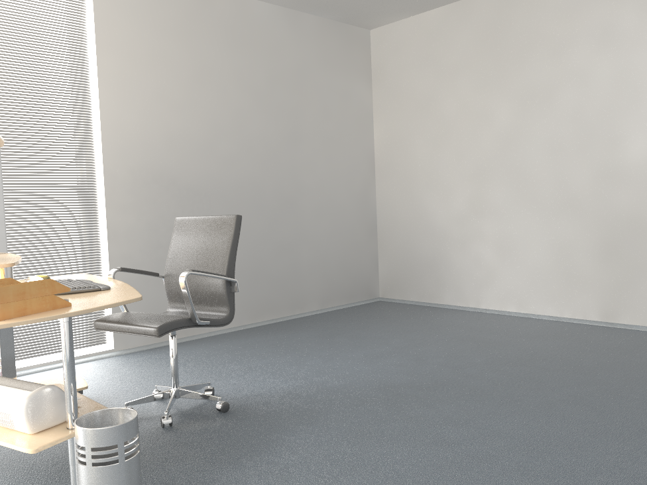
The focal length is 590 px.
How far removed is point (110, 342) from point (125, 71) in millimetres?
2095

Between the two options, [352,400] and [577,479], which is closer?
[577,479]

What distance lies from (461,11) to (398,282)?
2.81m

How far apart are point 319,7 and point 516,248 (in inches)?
116

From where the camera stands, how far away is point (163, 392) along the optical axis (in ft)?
10.4

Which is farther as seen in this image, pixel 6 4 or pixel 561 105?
pixel 561 105

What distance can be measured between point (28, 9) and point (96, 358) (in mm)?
2538

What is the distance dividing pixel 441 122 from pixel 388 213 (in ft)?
3.77

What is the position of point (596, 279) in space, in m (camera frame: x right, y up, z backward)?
(2.26, -0.31, -4.90)

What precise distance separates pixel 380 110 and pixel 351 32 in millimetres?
883

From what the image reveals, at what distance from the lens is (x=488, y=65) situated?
5.46 meters

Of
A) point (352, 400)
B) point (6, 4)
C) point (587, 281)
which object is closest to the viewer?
point (352, 400)

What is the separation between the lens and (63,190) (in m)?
4.28

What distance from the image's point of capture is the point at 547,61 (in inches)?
199

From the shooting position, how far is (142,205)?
464cm

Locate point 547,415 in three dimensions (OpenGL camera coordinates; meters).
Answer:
(1.11, -0.85, -2.91)

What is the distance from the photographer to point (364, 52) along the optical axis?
6399 millimetres

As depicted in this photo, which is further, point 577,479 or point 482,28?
point 482,28

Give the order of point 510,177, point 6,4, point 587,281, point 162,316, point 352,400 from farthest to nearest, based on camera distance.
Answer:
point 510,177, point 587,281, point 6,4, point 352,400, point 162,316

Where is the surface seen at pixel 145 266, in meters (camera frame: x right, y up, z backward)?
(-1.41, -0.19, -4.66)

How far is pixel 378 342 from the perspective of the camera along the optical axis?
15.1ft

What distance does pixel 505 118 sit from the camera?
5378 mm

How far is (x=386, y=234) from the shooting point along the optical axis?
255 inches
